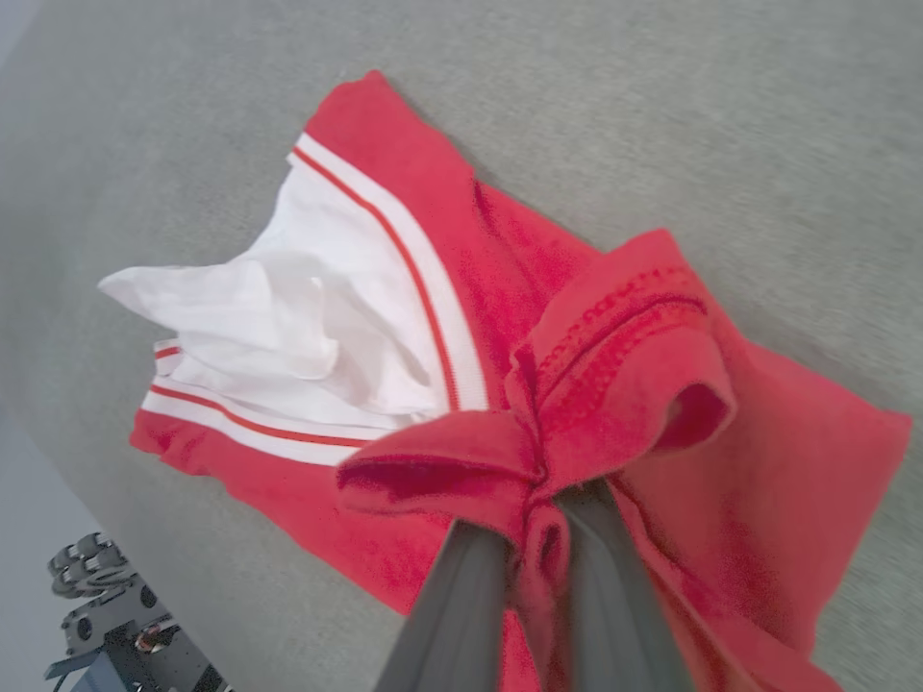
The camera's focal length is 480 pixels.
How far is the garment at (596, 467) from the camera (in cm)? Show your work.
Physical size ~ 25.5 cm
Edges: (256, 243), (817, 614)
Size in the image = sqrt((817 - 256)**2 + (614 - 243)**2) = 673 px
Distance = focal length * physical size / size in the image = 480 * 25.5 / 673 = 18.2 cm
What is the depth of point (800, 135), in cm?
18.5
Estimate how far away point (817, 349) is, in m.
0.17
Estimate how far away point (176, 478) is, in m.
0.23
